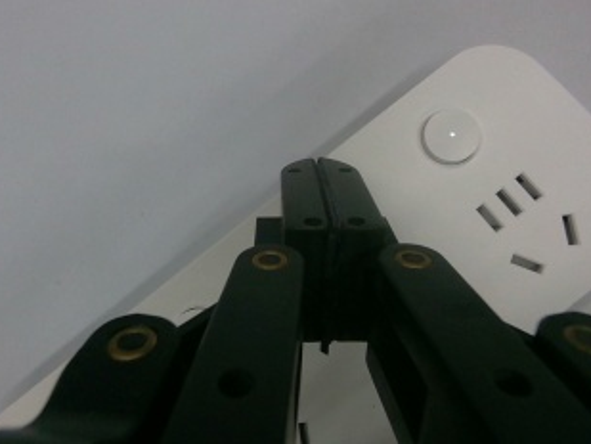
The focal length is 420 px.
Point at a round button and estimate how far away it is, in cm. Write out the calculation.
Pixel: (452, 133)
Endpoints: (423, 136), (481, 136)
Size in pixels = 481 - 423 = 58 px
Actual size ~ 1.5 cm
Distance from the camera = focal length * actual size / size in pixels = 420 * 1.5 / 58 = 10.9 cm
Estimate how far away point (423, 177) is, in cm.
11.0
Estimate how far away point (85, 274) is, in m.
0.15
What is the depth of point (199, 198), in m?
0.15
